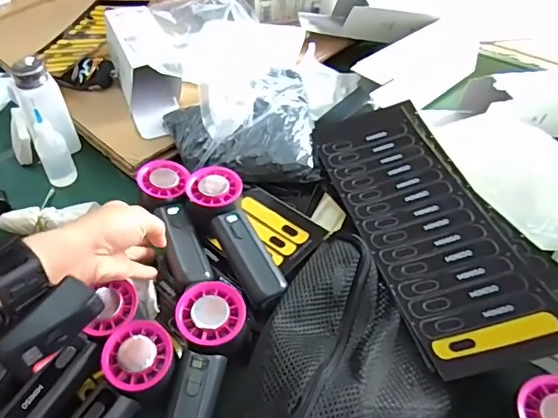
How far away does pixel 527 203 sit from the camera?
18.93 inches

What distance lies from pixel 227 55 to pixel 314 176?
242mm

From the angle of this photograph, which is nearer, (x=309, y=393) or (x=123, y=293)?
(x=309, y=393)

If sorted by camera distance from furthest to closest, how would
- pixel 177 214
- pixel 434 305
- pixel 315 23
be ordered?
pixel 315 23, pixel 177 214, pixel 434 305

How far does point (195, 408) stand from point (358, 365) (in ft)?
0.423

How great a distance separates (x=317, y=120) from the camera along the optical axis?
619 mm

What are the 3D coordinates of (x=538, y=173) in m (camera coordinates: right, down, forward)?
(0.237, -0.032, 0.505)

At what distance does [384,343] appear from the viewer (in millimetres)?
403

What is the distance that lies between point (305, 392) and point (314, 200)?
0.252 metres

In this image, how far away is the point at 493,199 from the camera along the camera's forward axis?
1.631 ft

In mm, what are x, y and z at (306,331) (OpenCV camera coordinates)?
(21, 101, 406)

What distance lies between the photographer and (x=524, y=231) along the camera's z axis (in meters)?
0.464

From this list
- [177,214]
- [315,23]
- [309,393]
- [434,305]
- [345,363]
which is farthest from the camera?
[315,23]

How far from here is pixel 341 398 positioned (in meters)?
0.348

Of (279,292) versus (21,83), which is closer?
(279,292)

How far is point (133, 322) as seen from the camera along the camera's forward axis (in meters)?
0.387

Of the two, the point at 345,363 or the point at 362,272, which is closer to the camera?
the point at 345,363

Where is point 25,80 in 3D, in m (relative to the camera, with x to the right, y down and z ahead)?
(-0.294, -0.150, 0.527)

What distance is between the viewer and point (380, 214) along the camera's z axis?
0.498 meters

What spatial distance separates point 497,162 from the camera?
20.97 inches

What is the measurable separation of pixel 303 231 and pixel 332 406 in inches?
8.20

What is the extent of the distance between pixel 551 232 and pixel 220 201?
28.7cm

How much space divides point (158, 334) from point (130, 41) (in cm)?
43.1
